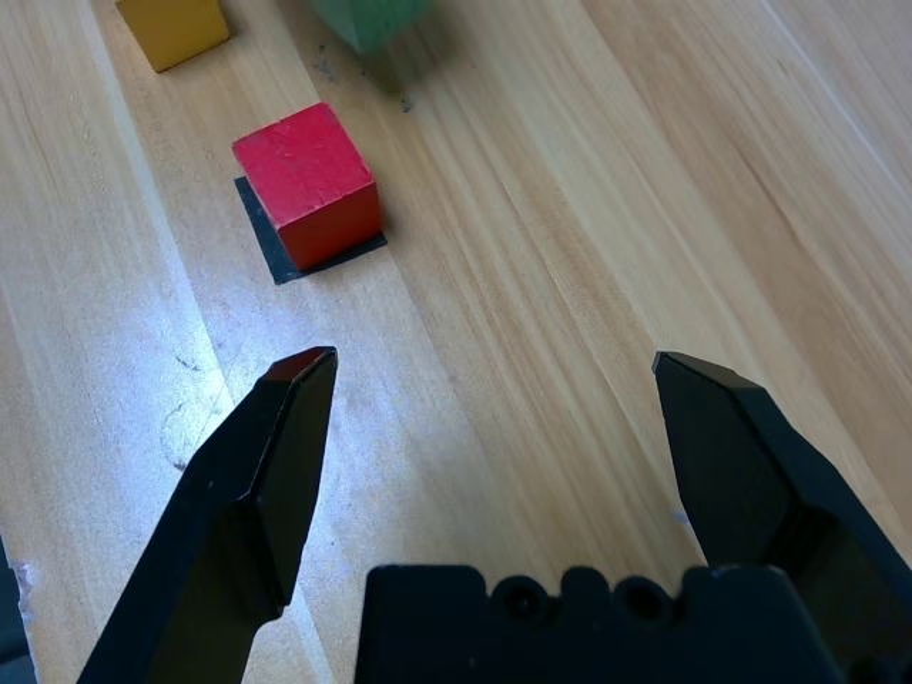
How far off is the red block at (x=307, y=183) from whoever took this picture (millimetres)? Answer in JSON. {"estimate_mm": 201}
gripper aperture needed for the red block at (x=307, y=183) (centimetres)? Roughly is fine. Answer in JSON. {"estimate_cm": 4}
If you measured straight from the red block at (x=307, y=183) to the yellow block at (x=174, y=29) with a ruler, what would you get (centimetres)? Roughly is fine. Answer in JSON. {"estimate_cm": 11}
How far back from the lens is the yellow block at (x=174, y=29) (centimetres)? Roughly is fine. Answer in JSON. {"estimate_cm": 24}
